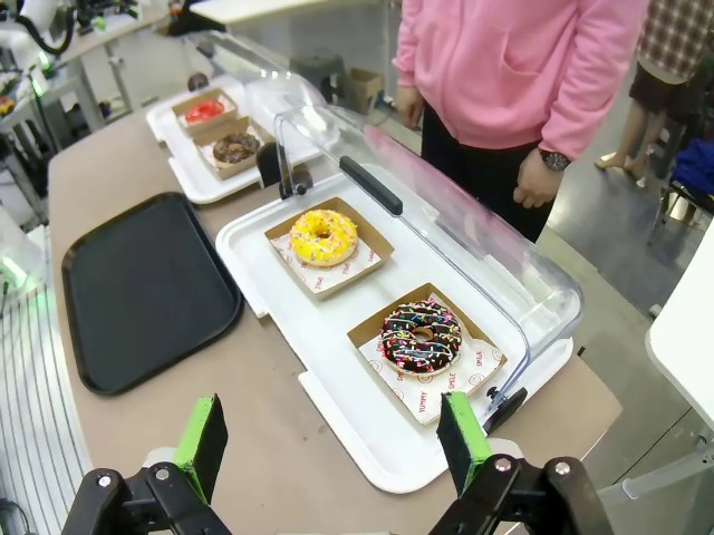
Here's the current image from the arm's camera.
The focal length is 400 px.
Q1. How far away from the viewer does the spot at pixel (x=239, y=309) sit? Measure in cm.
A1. approximately 50.8 centimetres

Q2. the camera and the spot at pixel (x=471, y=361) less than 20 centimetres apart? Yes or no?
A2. no

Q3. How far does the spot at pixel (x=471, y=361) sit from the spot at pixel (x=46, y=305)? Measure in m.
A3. approximately 0.864 metres

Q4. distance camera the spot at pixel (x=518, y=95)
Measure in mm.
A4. approximately 599 millimetres

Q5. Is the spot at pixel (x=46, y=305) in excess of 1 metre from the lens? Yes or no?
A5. no

